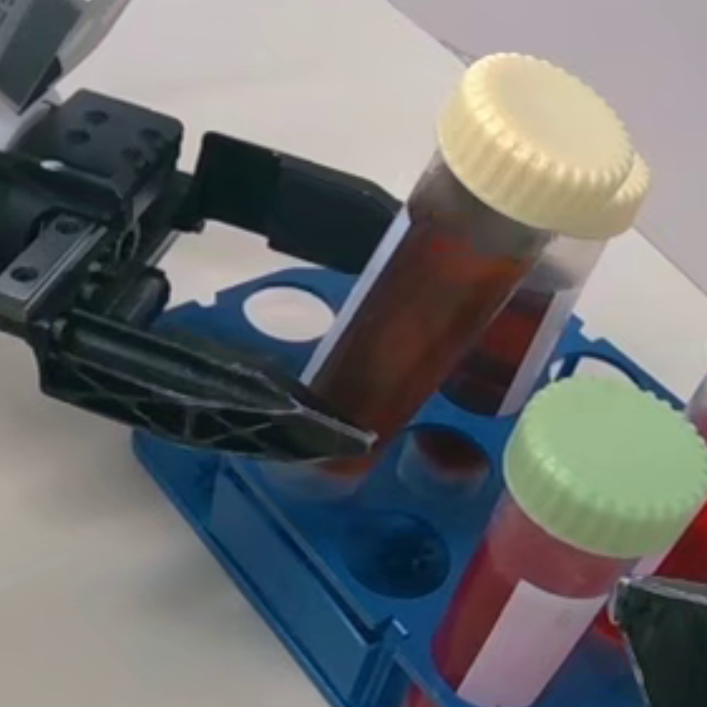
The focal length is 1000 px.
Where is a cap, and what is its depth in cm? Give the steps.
Position in the image: (610, 466)
Edges: (520, 423), (695, 511)
Apparent size = √((695 - 520)² + (511 - 423)²) = 196 px
Physical size ≈ 3.2 cm
Distance = focal length × physical size / apparent size = 1000 × 3.2 / 196 = 16.3 cm
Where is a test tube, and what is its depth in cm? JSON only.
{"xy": [529, 164], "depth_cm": 18.6}
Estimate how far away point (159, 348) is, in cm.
22.1
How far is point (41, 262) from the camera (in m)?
0.22
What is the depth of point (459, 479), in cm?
26.3
